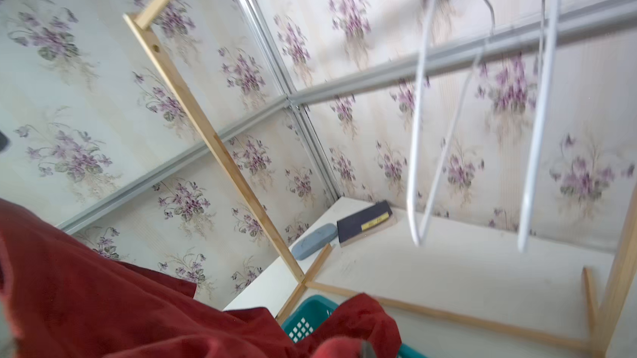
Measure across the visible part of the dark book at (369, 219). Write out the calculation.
Real size: about 18.3 cm
Endpoints: (338, 234), (391, 210)
Apparent size = sqrt((391 - 338)^2 + (234 - 210)^2) = 58 px
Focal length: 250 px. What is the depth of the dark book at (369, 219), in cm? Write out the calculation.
Distance from the camera = focal length * real size / apparent size = 250 * 18.3 / 58 = 78.9 cm
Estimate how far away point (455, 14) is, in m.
0.461
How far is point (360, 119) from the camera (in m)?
0.752
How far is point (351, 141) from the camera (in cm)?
82.8
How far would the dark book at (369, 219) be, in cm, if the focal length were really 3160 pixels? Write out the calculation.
Distance from the camera = focal length * real size / apparent size = 3160 * 18.3 / 58 = 997.0 cm
